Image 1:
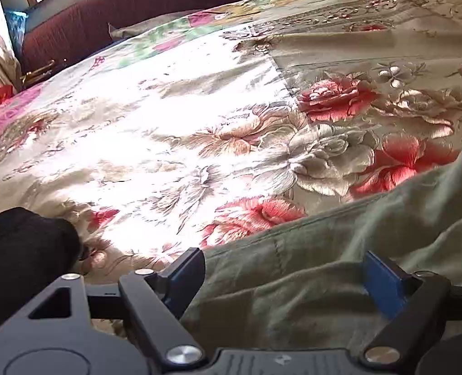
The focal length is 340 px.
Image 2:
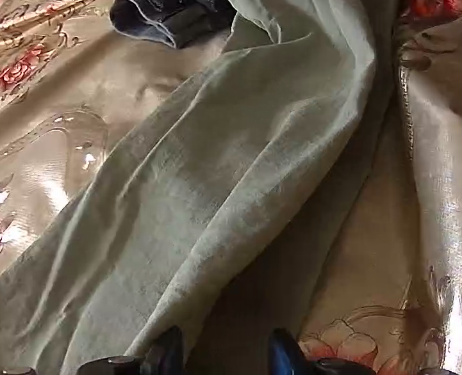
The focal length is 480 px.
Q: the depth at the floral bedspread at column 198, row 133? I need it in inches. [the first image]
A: 14.2 in
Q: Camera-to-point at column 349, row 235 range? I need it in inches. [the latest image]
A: 7.4 in
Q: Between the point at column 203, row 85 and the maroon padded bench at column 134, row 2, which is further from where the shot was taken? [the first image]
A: the maroon padded bench at column 134, row 2
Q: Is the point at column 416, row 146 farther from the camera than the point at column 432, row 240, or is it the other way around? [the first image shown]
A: the point at column 416, row 146
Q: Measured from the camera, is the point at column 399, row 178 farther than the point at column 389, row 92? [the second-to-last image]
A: no
